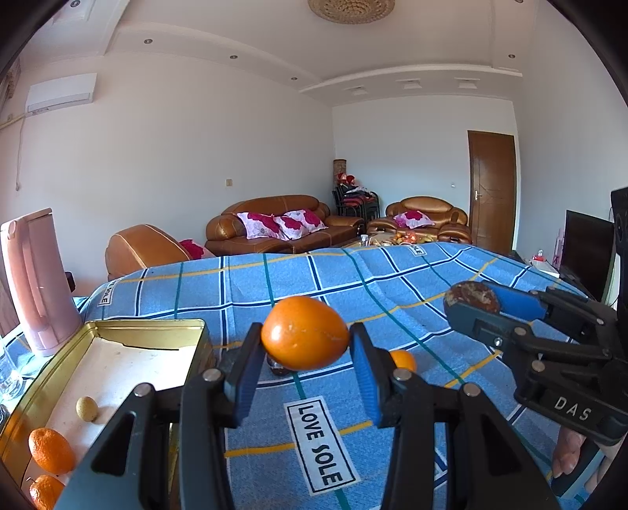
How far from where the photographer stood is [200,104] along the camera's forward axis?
212.7 cm

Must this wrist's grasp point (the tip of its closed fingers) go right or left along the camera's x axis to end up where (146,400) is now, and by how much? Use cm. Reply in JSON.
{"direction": "left", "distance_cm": 5.3}

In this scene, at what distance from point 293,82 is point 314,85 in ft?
1.258

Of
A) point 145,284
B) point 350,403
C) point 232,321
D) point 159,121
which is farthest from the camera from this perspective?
point 159,121

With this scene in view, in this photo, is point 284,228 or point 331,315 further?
point 284,228

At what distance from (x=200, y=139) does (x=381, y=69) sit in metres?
2.800

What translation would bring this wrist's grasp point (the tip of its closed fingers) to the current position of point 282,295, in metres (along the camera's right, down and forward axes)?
(-0.039, 0.008, 0.244)

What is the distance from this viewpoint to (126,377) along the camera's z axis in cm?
19.6

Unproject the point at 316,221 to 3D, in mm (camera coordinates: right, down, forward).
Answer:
(118, -617, 3110)

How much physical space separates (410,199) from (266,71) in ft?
9.860

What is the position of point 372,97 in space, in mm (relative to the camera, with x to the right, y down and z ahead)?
(1227, -3213, 3564)

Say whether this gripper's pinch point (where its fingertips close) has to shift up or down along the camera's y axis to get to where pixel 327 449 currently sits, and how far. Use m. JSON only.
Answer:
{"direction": "down", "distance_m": 0.105}

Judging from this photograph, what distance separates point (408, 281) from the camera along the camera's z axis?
401 mm

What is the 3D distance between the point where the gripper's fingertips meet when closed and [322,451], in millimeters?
107

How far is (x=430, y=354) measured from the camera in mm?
240

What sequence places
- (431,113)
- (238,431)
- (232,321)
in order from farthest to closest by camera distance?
1. (431,113)
2. (232,321)
3. (238,431)

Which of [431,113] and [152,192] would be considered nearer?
[152,192]

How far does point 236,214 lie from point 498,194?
407.2cm

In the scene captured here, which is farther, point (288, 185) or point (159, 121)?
point (288, 185)

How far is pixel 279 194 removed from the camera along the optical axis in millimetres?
3424

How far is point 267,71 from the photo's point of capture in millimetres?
2573

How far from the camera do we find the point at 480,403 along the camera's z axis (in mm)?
54

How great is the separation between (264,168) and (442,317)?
3.256m

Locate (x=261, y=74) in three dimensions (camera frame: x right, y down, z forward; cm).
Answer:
(-66.4, -285.8, 263.2)

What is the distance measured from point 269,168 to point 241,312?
10.617 ft

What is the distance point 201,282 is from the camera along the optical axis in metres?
0.376

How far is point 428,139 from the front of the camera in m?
3.330
